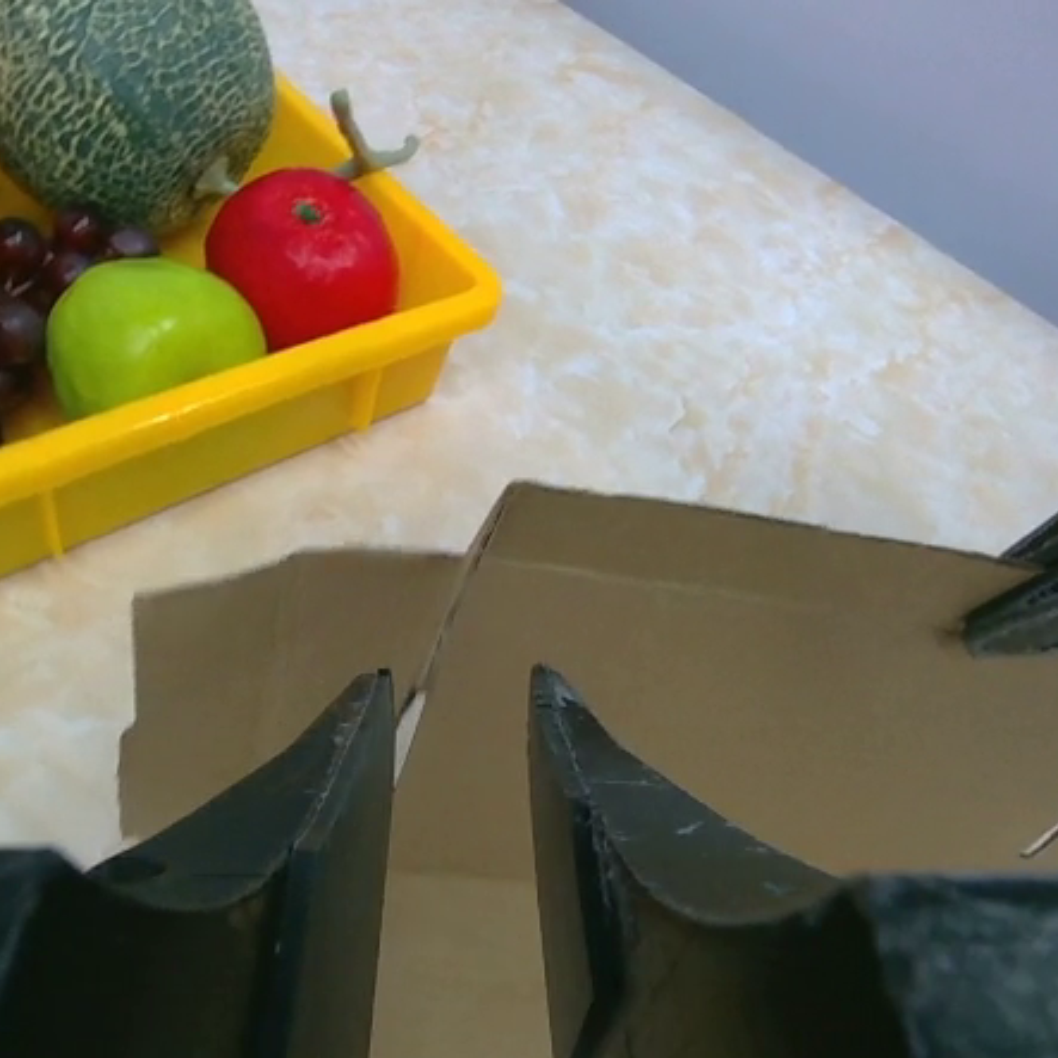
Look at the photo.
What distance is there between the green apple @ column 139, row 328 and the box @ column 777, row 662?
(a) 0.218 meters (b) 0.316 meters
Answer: (a) 0.218 meters
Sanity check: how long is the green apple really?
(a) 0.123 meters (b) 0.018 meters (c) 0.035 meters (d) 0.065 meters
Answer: (d) 0.065 meters
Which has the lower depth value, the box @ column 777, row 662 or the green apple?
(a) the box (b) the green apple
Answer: (a) the box
